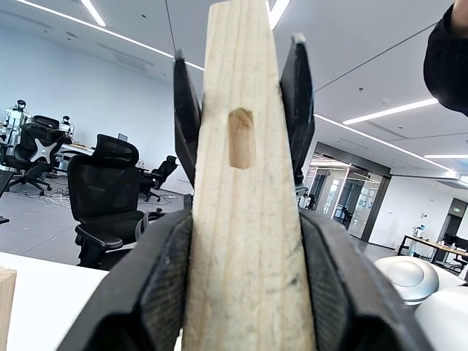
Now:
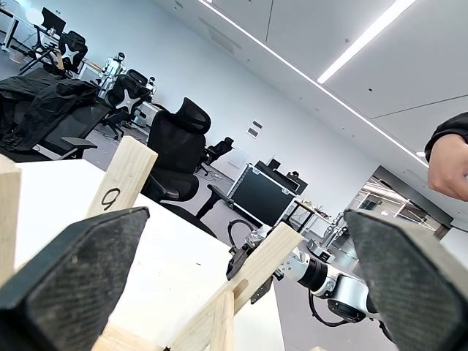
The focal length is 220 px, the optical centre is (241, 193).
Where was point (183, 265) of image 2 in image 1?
hidden
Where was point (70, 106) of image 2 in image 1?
out of view
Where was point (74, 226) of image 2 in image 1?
on the gripper
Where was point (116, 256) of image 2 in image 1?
on the gripper
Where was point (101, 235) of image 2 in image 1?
on the gripper
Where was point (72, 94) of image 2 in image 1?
out of view
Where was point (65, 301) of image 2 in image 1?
on the gripper
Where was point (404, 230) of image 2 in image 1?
on the gripper
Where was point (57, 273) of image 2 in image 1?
on the gripper
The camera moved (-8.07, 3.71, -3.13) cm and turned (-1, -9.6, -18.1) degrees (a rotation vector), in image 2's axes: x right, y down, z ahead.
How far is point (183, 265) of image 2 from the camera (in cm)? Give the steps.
Same point in image 1: hidden, so can't triangulate
Estimated depth ≈ 51.1 cm
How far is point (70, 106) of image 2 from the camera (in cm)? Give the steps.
Same point in image 1: out of view, so can't triangulate
Estimated depth ≈ 101.6 cm
